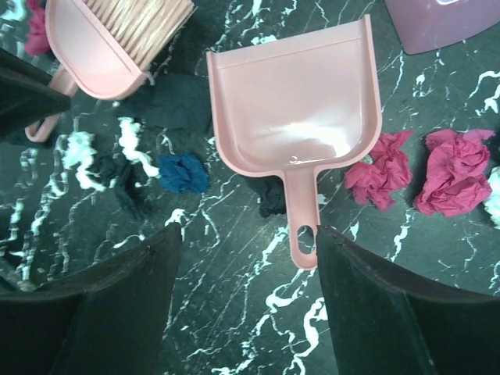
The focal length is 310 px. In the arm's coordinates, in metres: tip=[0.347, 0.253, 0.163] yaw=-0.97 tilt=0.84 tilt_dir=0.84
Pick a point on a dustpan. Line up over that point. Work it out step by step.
Dustpan: pixel (298, 113)
Where the gripper would land: (284, 206)
Offset right in the picture ≈ 0.008 m
Offset up in the picture ≈ 0.083 m
Picture right, in the arm's axes = (cos(yaw), sin(yaw)) = (cos(-0.97), sin(-0.97)) = (0.565, -0.825)
Picture up, in the arm's axes = (-sin(yaw), cos(yaw)) = (0.825, 0.565)
Move = offset right * picture right + offset up * picture up = 0.008 * (0.565, -0.825) + 0.083 * (0.825, 0.565) = (0.073, 0.040) m
Goal = tip + move = (0.347, 0.253) + (0.073, 0.040) = (0.420, 0.293) m
Distance to move = sqrt(0.073^2 + 0.040^2) = 0.083 m
Already lined up (within 0.02 m)? 0.083 >= 0.02, so no
